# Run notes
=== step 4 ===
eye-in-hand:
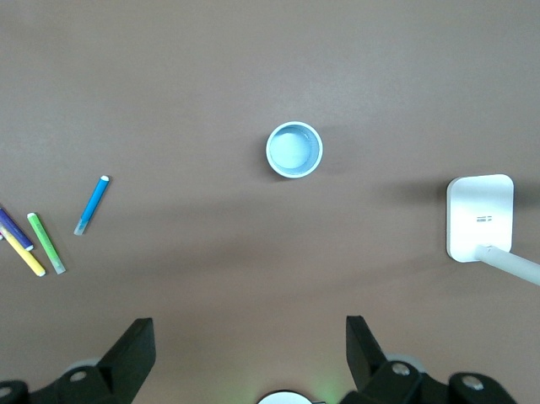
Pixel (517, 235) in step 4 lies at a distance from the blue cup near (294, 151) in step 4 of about 47 centimeters.
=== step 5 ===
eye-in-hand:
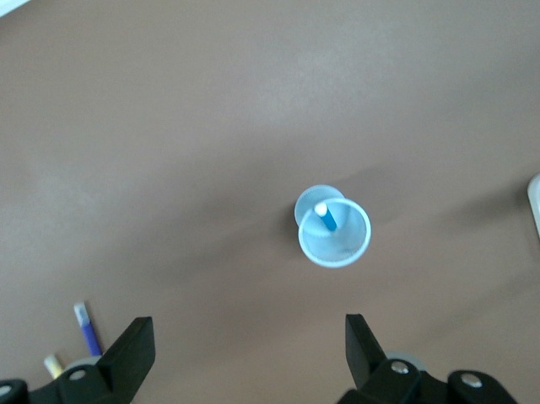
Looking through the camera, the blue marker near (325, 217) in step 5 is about 49 centimeters away.
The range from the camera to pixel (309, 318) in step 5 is 55 centimeters.
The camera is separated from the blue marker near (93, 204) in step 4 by 63 centimeters.
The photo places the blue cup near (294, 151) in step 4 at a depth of 61 centimeters.
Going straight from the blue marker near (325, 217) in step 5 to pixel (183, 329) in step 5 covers 31 centimeters.
